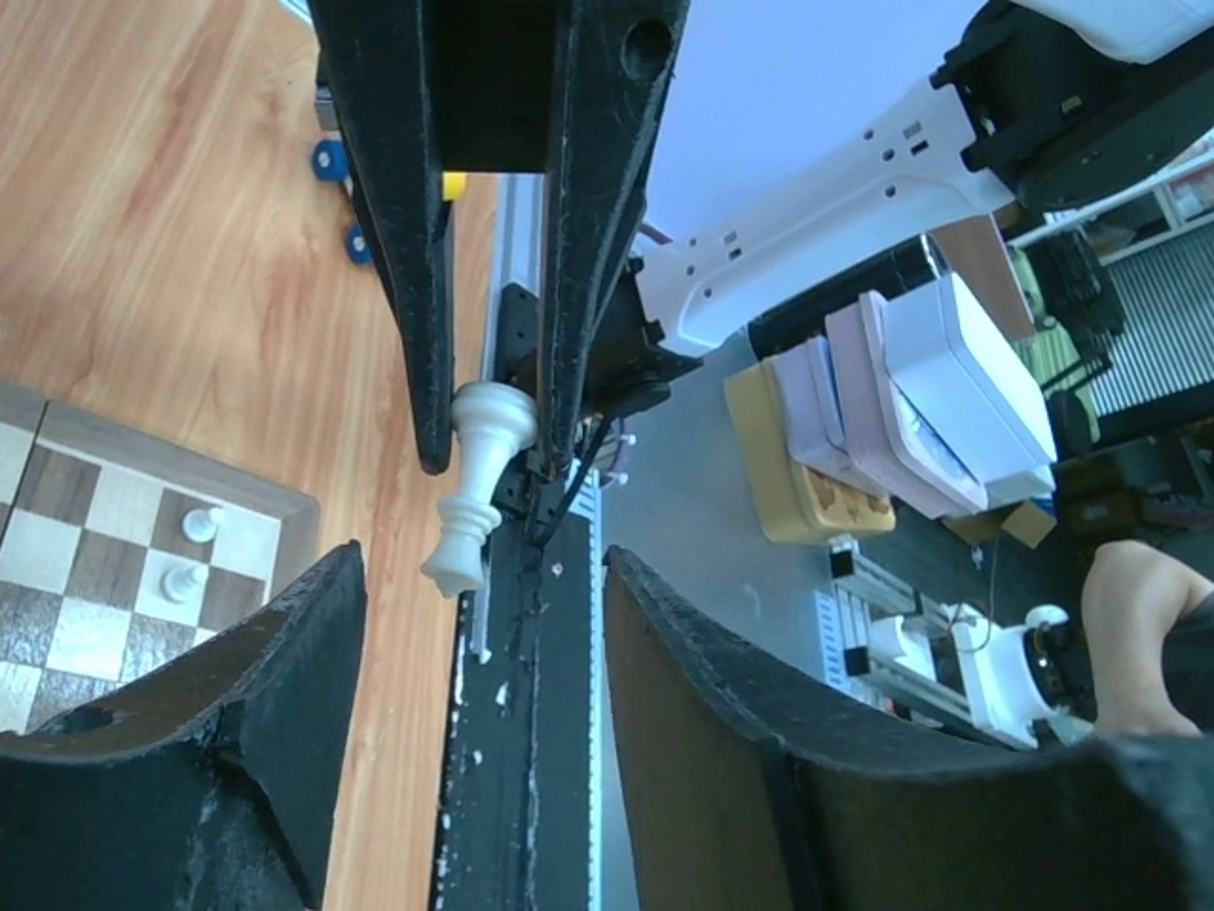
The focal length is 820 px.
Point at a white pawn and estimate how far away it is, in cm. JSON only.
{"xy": [496, 409], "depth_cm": 15.8}
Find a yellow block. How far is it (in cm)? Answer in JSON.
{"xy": [814, 511], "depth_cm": 79.2}
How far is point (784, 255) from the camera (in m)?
0.447
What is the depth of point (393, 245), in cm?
14.8
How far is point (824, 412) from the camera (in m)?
0.768
